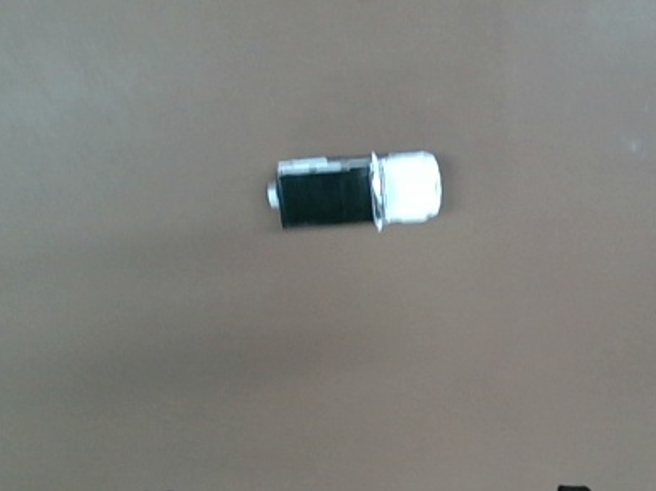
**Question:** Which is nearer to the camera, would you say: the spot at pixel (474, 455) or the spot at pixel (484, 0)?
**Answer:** The spot at pixel (484, 0) is nearer the lens.

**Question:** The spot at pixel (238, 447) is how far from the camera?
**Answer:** 59.4 centimeters, roughly.

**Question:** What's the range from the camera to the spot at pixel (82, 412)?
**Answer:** Around 60.7 centimeters.

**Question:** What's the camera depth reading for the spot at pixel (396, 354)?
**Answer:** 55.1 centimeters from the camera.

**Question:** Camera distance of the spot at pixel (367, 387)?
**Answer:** Approximately 56.2 centimeters.

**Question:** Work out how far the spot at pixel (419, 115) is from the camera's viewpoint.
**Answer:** Somewhere near 50.2 centimeters.

